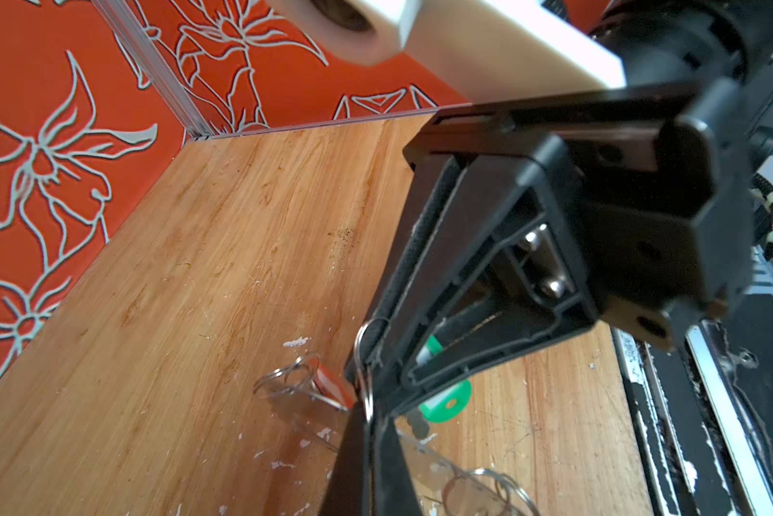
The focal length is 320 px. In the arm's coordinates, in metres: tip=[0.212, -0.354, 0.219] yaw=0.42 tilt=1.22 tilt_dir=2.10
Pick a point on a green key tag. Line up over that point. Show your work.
Green key tag: pixel (440, 409)
Spot straight below the gripper: (442, 496)
Gap right in the image: about 0.018 m
Gap up in the image: about 0.009 m
Image right, in the arm's axes = (cos(yaw), sin(yaw)) = (cos(0.42), sin(0.42)) = (0.913, 0.408)
Image up, in the arm's axes = (-sin(yaw), cos(yaw)) = (-0.408, 0.913)
Move = gap right * image right + gap up * image up = 0.018 * (0.913, 0.408) + 0.009 * (-0.408, 0.913) = (0.013, 0.016) m
New position = tip + move = (0.212, -0.354) + (0.013, 0.016) = (0.225, -0.338) m
Distance to move = sqrt(0.013^2 + 0.016^2) = 0.021 m
Lined up to begin with (within 0.02 m)? 0.021 >= 0.02, so no
